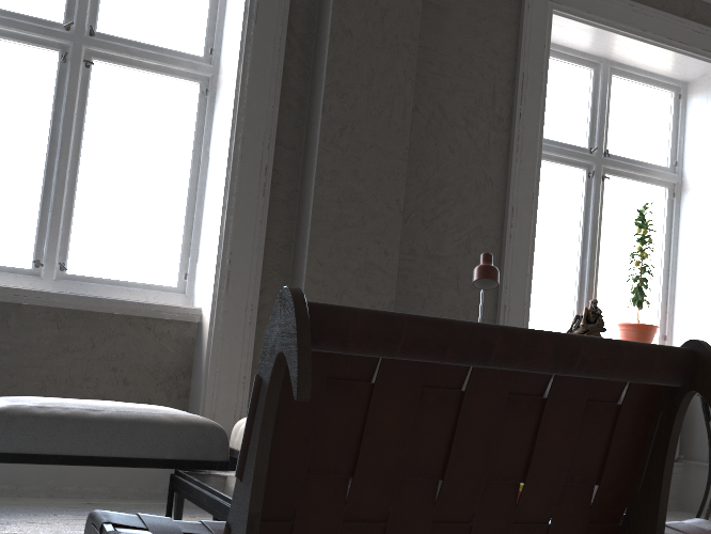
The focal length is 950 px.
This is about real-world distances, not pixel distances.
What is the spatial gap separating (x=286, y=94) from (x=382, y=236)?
83 centimetres

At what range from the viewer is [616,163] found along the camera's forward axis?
5.86 metres

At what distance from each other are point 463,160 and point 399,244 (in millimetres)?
596

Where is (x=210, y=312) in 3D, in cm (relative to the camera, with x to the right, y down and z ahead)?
(-66, 21, 440)

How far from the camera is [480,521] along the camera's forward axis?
1.04m

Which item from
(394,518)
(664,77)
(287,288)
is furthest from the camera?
(664,77)

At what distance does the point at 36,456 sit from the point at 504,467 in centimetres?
234

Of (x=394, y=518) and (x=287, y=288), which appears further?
(x=394, y=518)

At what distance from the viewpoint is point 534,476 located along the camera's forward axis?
1042mm

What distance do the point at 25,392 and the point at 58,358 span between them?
0.20 meters

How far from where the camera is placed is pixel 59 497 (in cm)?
427

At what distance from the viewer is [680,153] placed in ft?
19.9

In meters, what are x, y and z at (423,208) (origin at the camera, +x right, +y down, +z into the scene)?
(0.35, -0.30, 4.88)

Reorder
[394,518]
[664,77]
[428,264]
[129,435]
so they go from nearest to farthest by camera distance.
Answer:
[394,518] < [129,435] < [428,264] < [664,77]

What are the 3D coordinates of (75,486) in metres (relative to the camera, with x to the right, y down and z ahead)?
(-1.24, 0.98, 4.31)

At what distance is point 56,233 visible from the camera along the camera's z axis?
452 cm

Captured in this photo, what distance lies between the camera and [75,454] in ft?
10.1

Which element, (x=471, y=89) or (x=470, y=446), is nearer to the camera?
(x=470, y=446)

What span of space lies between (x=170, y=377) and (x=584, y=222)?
2.71m

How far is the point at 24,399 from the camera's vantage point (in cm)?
323

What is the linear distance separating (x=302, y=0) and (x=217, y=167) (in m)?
0.92

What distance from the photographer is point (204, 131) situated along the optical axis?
4.84m

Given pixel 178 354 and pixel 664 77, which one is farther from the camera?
pixel 664 77
